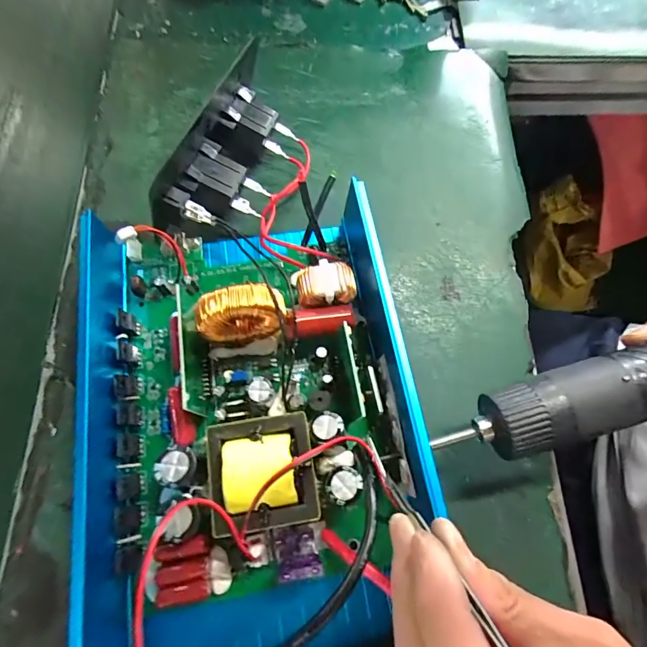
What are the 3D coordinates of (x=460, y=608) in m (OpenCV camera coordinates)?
(0.039, 0.081, 0.116)

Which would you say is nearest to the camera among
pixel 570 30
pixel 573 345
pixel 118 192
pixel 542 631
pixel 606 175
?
pixel 542 631

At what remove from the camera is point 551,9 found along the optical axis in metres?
0.340

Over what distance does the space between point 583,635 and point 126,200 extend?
0.309 m

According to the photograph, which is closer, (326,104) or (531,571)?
(531,571)

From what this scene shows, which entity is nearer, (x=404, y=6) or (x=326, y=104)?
(x=326, y=104)

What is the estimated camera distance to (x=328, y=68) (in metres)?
0.316

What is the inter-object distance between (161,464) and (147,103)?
254mm

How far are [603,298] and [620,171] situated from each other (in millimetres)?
323

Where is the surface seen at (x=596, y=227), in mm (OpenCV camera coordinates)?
(670, -236, 1011)

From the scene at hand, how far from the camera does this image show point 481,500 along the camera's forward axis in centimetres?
21.7

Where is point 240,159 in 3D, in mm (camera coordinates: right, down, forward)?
(-54, -107, 269)

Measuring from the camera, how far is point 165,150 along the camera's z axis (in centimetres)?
28.2

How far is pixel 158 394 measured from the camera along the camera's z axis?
8.23 inches

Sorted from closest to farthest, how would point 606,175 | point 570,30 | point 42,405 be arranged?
point 42,405, point 570,30, point 606,175

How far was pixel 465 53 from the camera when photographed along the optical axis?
31.9 cm

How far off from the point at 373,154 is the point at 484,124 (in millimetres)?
89

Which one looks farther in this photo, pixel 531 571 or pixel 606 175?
pixel 606 175

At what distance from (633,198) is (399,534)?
3.528 ft

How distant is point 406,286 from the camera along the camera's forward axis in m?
0.259

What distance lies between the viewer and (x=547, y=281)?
99.2 cm

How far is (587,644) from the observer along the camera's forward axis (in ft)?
0.427

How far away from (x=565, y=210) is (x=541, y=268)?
0.447 ft
